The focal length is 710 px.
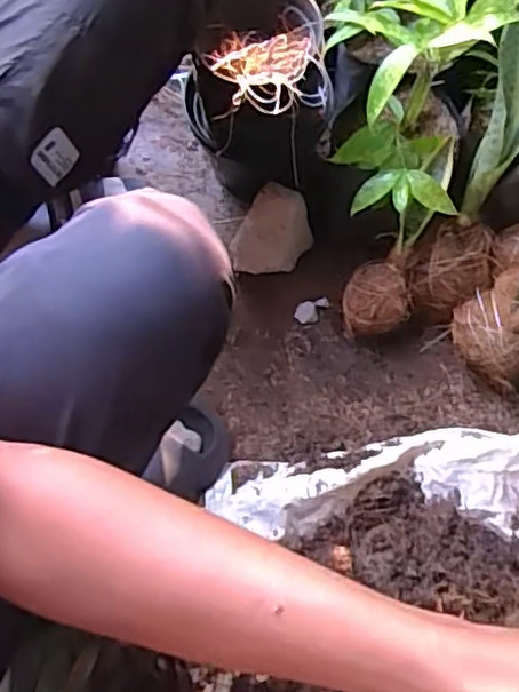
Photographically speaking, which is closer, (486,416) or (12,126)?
(12,126)

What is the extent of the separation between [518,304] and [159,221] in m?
0.487

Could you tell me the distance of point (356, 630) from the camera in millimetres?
337

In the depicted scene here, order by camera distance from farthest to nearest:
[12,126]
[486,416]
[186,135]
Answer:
[186,135]
[486,416]
[12,126]

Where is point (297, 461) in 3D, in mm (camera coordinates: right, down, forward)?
(41, 115, 788)

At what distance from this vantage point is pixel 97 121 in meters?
0.643

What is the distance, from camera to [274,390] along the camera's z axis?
841 mm

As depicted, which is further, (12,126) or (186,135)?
(186,135)

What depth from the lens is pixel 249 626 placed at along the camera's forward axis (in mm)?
346

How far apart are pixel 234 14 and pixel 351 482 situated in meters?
0.490

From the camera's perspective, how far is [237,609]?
13.62 inches

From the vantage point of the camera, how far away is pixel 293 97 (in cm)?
65.7

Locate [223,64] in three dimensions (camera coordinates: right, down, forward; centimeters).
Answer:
(-3.6, -28.4, 67.8)

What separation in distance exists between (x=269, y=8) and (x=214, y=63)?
8.2 centimetres

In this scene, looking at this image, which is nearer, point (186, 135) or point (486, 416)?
point (486, 416)

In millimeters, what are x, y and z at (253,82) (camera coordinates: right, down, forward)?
(-6, -259, 664)

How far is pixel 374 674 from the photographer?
0.336m

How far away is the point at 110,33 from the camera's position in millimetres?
571

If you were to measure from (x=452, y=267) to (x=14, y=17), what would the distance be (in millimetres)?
513

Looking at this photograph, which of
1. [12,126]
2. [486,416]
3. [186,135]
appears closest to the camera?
[12,126]

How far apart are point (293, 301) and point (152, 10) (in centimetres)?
39.2

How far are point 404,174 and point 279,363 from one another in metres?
0.264

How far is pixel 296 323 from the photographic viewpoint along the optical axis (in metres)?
0.865
